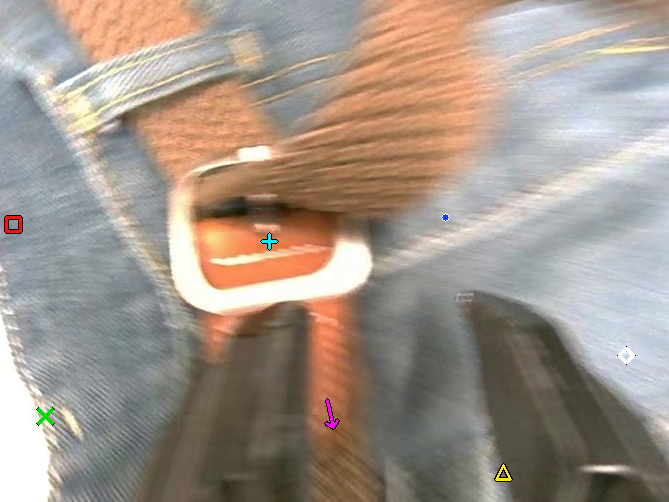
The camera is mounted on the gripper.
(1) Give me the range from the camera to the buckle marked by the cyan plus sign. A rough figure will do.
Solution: Somewhere near 112mm.
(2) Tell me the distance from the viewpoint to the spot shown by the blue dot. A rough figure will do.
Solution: Roughly 121mm from the viewpoint.
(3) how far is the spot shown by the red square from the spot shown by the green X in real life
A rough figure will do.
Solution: Around 50mm.
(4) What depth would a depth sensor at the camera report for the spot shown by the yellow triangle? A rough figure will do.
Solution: Approximately 78mm.
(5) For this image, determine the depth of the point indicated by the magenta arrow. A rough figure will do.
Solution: That's 96mm.
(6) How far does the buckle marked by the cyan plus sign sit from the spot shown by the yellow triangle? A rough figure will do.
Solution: ~66mm
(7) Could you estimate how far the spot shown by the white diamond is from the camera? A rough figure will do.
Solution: That's 109mm.
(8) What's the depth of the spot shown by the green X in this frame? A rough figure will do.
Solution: 106mm from the camera.
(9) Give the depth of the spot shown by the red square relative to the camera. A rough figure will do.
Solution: Estimated at 126mm.
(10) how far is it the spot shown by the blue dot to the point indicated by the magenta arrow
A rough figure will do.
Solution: Roughly 56mm.
